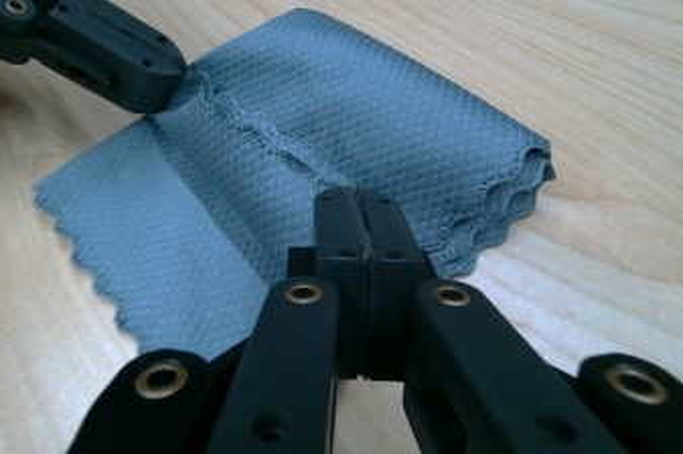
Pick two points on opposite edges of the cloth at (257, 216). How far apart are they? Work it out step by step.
True span ≈ 11.3 cm
Opposite edges: (117, 313), (451, 84)
Apparent span = √((451 − 117)² + (313 − 84)²) = 405 px
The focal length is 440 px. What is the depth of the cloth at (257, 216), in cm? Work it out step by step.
Distance from the camera = focal length × true span / apparent span = 440 × 11.3 / 405 = 12.3 cm
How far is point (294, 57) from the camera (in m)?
0.139
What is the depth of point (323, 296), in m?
0.070
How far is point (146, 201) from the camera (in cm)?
13.9
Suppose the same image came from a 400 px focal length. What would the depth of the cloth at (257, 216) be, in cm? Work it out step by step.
Distance from the camera = focal length × true span / apparent span = 400 × 11.3 / 405 = 11.2 cm
